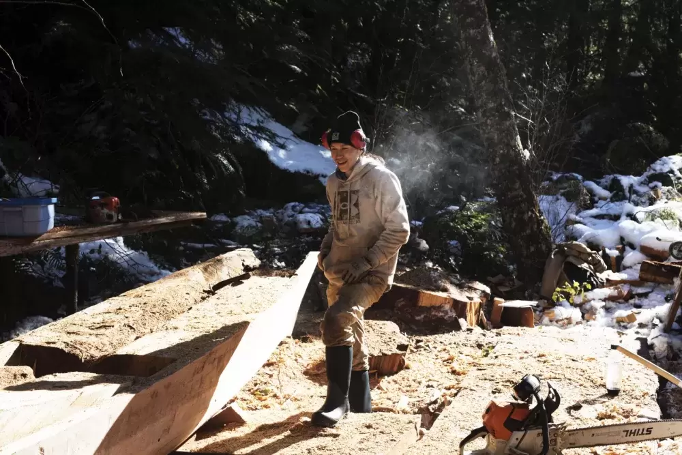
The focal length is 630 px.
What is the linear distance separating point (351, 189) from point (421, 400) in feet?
5.97

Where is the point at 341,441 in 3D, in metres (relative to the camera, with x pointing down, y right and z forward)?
(1.24, 0.00, 3.67)

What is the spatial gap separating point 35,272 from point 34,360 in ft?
13.0

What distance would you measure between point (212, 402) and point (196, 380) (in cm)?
29

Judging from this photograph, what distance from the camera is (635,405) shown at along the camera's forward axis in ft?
13.8

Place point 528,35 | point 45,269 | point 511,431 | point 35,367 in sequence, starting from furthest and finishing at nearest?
point 528,35
point 45,269
point 35,367
point 511,431

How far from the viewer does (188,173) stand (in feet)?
30.8

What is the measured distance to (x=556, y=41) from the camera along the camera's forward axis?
13.5 metres

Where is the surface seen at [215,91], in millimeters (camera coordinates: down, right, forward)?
(-1763, -1634, 8219)

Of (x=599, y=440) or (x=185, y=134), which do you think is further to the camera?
(x=185, y=134)

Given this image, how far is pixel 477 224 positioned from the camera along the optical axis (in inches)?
371

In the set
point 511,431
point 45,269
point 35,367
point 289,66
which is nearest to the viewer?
point 511,431

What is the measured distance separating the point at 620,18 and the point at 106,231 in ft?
38.4

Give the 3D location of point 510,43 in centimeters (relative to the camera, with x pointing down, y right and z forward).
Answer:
(-385, 354, 1323)

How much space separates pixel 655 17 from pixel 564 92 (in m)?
3.09

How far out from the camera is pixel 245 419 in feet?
14.2

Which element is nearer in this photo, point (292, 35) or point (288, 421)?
point (288, 421)

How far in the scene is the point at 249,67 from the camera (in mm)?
10562

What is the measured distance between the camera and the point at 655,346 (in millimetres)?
6285

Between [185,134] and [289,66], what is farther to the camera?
[289,66]

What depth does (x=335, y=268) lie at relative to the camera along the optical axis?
14.6ft

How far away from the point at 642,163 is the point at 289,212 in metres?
7.43

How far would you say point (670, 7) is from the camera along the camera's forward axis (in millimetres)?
13352
